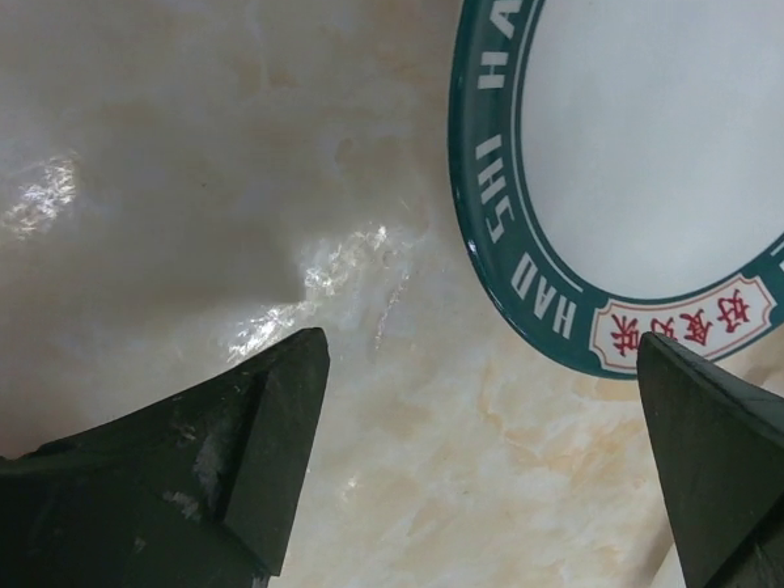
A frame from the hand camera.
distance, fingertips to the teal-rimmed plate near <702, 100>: 4.5 in
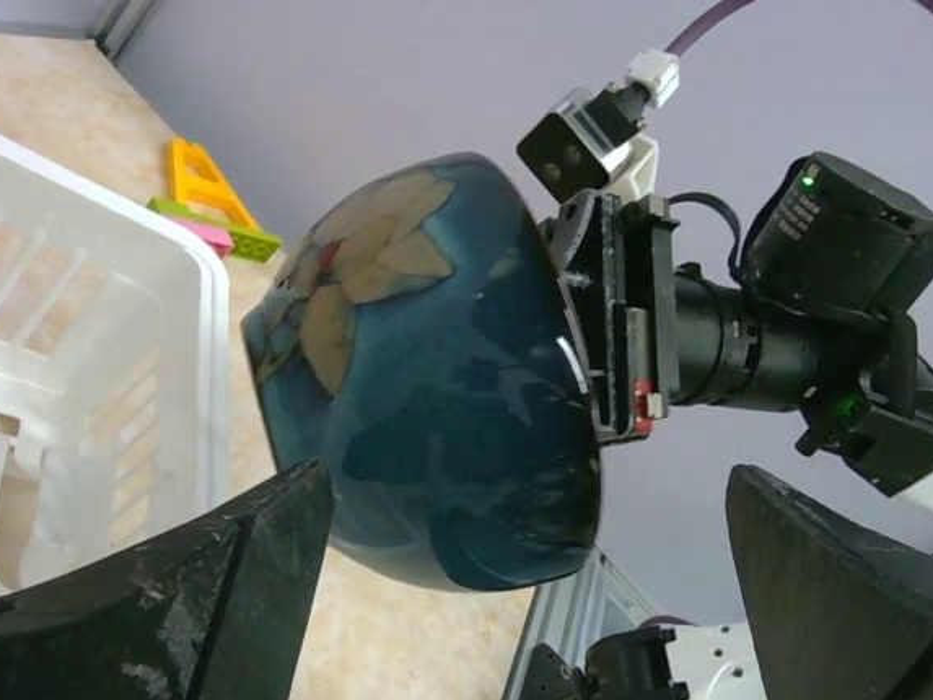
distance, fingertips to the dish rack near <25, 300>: 14.7 in
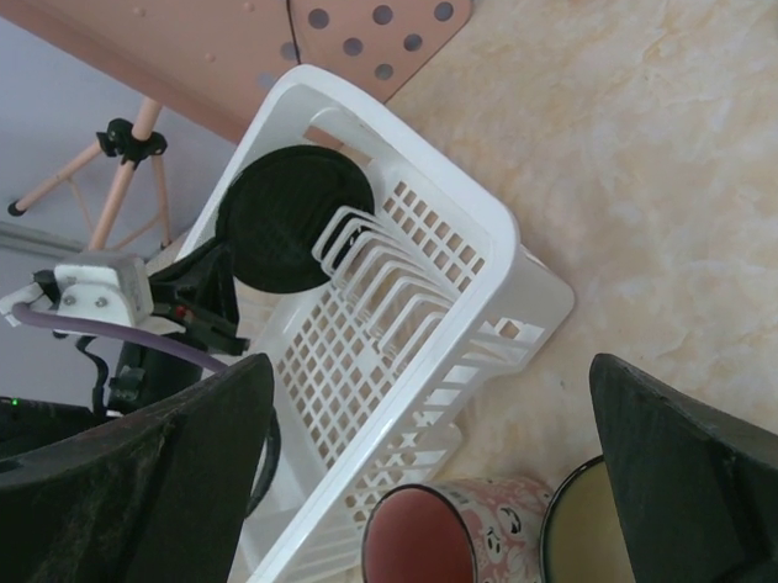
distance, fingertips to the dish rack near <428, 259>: 13.5 in
